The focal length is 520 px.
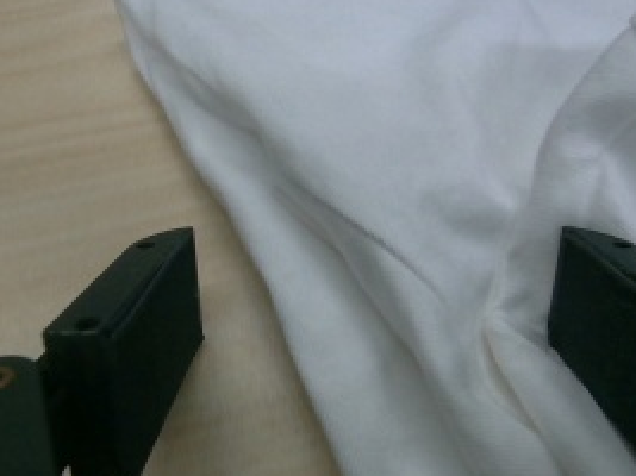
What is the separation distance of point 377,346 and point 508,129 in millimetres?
65

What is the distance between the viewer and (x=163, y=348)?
0.253 feet

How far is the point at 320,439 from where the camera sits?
96 millimetres

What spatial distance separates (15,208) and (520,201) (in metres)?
0.111

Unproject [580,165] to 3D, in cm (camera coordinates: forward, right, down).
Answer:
(9.3, 4.8, -1.3)

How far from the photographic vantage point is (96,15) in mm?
149

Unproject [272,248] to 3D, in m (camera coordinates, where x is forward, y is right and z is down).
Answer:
(0.096, -0.008, 0.002)

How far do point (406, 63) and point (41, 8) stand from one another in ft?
0.349

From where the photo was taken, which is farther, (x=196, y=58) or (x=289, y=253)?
(x=196, y=58)

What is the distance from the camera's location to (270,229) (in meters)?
0.097

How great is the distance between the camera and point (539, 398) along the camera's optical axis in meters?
0.084

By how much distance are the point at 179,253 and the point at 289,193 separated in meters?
0.026

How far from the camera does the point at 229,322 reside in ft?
0.358

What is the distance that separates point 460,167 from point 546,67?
0.054 m

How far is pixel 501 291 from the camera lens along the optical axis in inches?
3.77

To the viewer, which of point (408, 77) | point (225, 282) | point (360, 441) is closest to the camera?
point (360, 441)

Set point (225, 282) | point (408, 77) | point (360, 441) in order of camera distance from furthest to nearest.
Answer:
1. point (408, 77)
2. point (225, 282)
3. point (360, 441)

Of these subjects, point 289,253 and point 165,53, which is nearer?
point 289,253

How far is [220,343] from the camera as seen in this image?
10.7cm

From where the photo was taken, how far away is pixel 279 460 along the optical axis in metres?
0.097

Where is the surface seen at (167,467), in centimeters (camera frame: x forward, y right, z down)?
(9.6, -2.7, 4.2)

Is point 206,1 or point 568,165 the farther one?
point 206,1

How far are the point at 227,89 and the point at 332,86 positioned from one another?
2.5 centimetres
